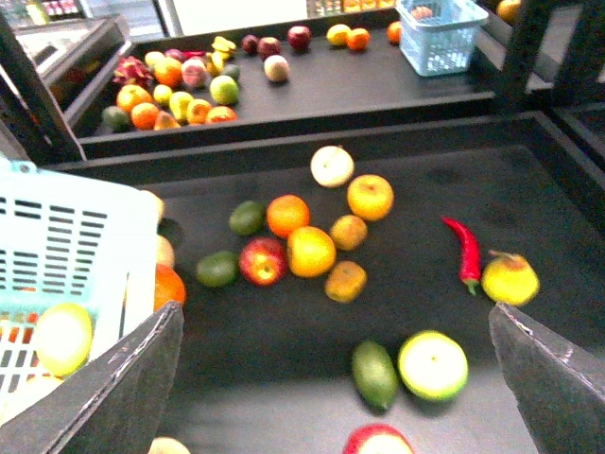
Prompt: checking depth order, the red chili at [469, 253] or pixel [209, 246] nearer the camera? Tell me briefly.
Response: the red chili at [469, 253]

Prompt: Looking at this photo, what's the depth of the lemon at [61, 337] in centimetres? No need to be exact. Tell me briefly.
Response: Its depth is about 42 centimeters.

Prompt: What's the distance to the cream apple at [331, 165] from the camera position in centimetres? No need to be exact. Tell me briefly.
Response: About 78 centimeters.

Prompt: depth of pixel [544, 318]
Use centimetres. No need to be exact. Tell me briefly.
Response: The depth is 55 centimeters.

Prompt: Depth reading at the shelf at [567, 218] in centimetres? No need to be exact. Tell me briefly.
Response: It's about 69 centimeters away.

Prompt: Not the pixel distance, the real one: how far is the red chili at [469, 253] from the lemon at [61, 337] in centimetres? No need to be exact. Tell me briefly.
Response: Around 59 centimeters, point to point.

Prompt: Could you estimate how far pixel [19, 227] is from the camera in centimetres? No need to be exact. Tell me briefly.
Response: 41 centimeters from the camera.

